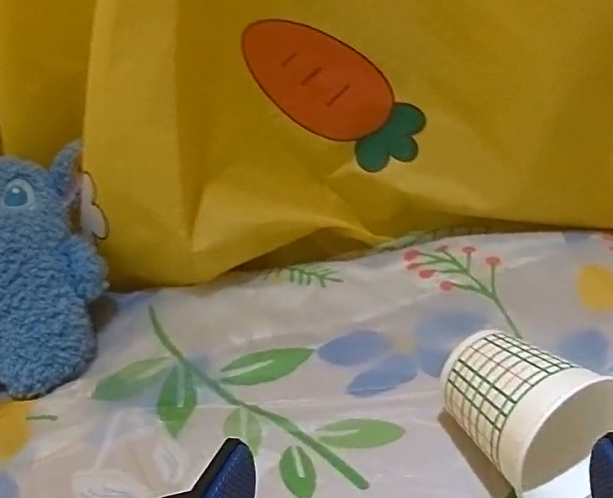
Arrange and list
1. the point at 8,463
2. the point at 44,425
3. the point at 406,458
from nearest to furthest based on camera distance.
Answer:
the point at 406,458, the point at 8,463, the point at 44,425

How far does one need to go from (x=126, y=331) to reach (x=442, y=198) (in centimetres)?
26.7

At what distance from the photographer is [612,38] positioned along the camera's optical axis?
0.905ft

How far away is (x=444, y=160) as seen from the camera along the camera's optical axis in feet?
1.305

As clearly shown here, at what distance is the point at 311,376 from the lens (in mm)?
294

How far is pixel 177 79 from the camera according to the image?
30.6 cm

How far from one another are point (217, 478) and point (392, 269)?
0.295 meters

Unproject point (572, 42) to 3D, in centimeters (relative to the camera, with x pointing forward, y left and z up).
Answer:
(29.4, -17.0, 14.7)

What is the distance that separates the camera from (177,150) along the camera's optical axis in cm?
32.5

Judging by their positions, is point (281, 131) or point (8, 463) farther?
point (281, 131)

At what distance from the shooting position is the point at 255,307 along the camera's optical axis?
0.358 meters

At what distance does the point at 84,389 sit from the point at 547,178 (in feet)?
1.200

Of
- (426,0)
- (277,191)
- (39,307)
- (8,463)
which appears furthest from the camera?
(277,191)

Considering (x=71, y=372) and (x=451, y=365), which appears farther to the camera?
(x=71, y=372)

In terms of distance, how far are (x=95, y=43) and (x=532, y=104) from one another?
308 mm

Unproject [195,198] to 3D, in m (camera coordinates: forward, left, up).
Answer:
(0.357, 0.079, 0.036)

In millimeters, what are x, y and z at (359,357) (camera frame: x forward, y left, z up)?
(304, -31, -66)

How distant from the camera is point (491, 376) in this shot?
201 millimetres

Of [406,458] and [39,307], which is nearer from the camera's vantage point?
[406,458]

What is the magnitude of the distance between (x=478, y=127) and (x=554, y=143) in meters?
0.060

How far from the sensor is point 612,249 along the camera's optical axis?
34.8 centimetres

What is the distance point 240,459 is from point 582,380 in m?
0.132

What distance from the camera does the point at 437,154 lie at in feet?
1.309
